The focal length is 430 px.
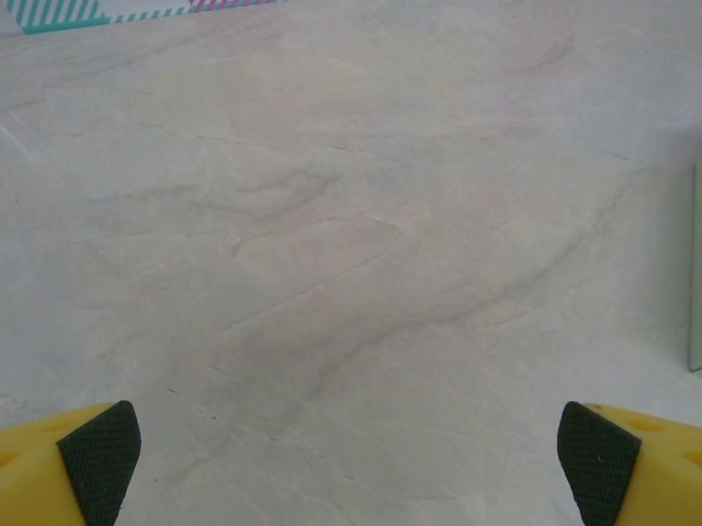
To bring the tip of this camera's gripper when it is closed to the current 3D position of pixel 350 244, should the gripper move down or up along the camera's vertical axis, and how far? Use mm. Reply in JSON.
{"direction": "up", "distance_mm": 47}

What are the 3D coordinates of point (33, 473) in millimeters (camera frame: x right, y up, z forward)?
(-46, -31, 63)

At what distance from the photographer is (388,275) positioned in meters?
0.249

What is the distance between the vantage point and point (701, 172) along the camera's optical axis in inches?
10.71

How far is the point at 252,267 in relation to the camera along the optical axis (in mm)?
257

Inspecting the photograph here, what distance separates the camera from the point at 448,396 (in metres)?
0.211

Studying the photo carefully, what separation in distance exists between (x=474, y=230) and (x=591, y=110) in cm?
14.5

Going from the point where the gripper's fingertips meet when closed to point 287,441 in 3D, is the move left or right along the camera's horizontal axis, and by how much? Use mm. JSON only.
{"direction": "left", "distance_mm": 28}

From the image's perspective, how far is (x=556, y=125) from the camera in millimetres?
304

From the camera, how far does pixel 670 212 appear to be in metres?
0.260

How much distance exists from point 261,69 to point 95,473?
0.347 metres

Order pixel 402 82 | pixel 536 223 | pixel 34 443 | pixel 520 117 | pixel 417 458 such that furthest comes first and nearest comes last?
1. pixel 402 82
2. pixel 520 117
3. pixel 536 223
4. pixel 417 458
5. pixel 34 443

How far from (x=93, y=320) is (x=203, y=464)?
0.108m

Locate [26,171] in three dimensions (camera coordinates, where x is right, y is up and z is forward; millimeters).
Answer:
(-233, 68, 312)

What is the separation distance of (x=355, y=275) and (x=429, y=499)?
0.390 feet

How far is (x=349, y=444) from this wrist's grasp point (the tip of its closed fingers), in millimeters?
120

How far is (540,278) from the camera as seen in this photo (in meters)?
0.241

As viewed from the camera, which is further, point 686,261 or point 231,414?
point 686,261

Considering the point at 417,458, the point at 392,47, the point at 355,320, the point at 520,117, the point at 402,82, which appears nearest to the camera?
the point at 417,458

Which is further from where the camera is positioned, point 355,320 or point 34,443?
point 355,320

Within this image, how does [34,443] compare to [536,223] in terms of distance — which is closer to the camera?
[34,443]

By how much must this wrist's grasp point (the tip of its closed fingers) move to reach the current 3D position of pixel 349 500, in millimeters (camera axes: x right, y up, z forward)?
(1, -70, 97)

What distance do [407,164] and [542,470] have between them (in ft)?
0.640

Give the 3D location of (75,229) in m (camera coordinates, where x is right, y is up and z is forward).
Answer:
(-0.177, 0.023, 0.281)

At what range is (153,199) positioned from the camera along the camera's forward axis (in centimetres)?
29.0

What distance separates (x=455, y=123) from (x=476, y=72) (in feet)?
0.205

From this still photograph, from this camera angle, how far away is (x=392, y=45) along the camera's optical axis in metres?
0.366
